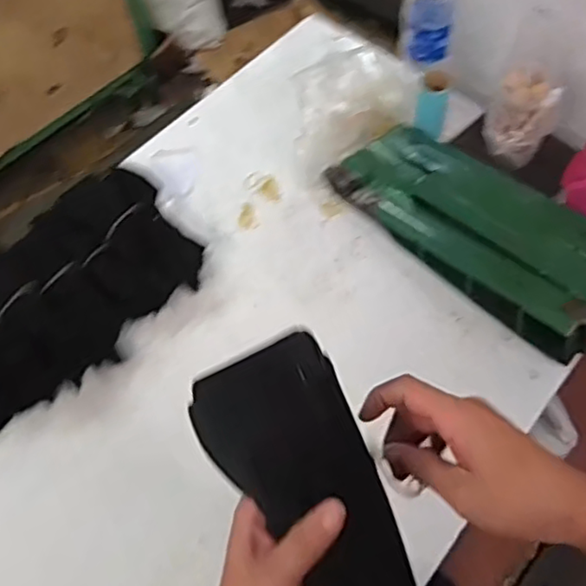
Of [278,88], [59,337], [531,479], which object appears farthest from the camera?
[278,88]

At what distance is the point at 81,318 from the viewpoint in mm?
1009

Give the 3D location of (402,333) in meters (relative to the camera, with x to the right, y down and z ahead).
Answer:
(0.174, 0.055, 1.034)

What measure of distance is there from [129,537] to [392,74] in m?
0.859

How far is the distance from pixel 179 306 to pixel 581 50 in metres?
0.844

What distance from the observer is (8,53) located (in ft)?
5.931

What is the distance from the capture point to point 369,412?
1.600ft

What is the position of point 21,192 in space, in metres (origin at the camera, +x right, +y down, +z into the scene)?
(-0.904, -0.348, 2.098)

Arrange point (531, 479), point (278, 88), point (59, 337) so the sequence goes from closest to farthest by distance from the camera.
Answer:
point (531, 479)
point (59, 337)
point (278, 88)

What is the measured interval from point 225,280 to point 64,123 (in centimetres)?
136.5

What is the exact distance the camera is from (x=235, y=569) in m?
0.467

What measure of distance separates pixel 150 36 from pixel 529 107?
1520 millimetres

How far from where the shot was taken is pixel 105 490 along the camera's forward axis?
961mm

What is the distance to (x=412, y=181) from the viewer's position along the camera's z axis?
1.132m

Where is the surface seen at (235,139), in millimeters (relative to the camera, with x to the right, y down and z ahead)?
(-114, -312, 1238)

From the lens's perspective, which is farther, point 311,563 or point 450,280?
point 450,280

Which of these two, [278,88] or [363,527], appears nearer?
[363,527]

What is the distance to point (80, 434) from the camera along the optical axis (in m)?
0.988

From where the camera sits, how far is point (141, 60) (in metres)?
2.232

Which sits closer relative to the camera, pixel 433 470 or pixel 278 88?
pixel 433 470

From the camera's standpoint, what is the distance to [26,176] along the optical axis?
6.870 feet

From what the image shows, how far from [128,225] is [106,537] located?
45.3 cm

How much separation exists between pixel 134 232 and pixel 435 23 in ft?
2.064
